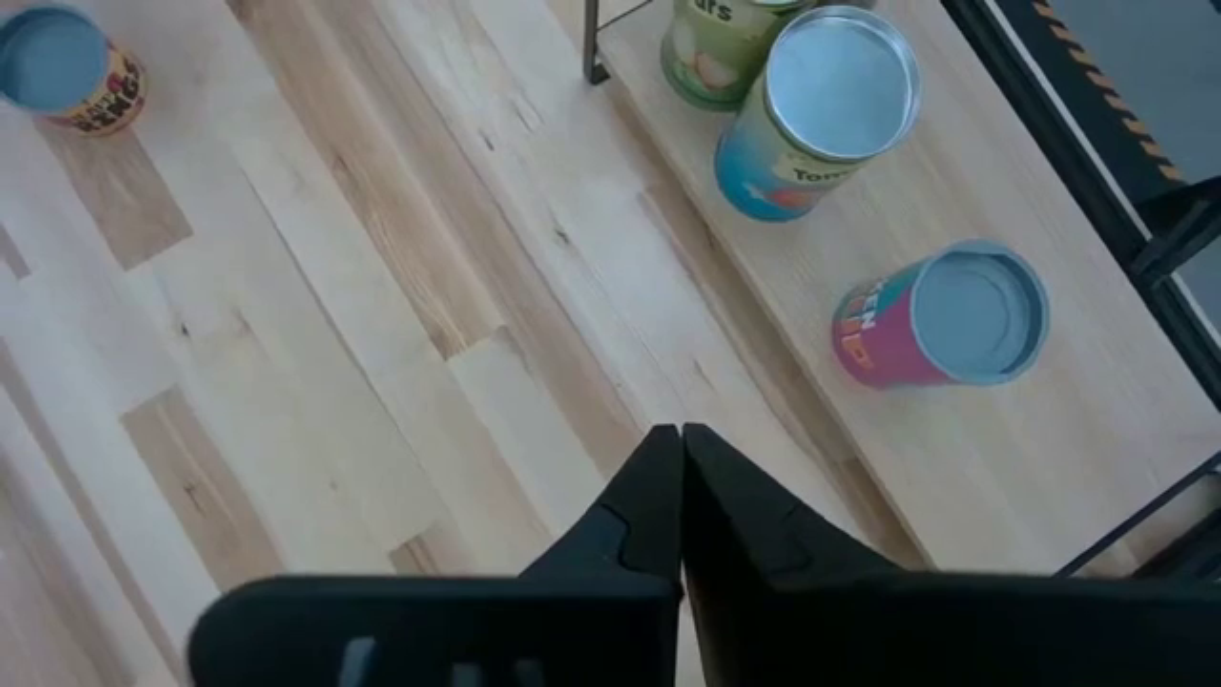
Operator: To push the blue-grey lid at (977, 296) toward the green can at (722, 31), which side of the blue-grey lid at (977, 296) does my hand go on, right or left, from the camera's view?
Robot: Right
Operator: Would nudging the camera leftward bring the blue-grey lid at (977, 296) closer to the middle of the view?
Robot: No
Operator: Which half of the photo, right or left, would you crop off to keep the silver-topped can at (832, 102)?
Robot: Left
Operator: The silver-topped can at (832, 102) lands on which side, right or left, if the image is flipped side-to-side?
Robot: Left
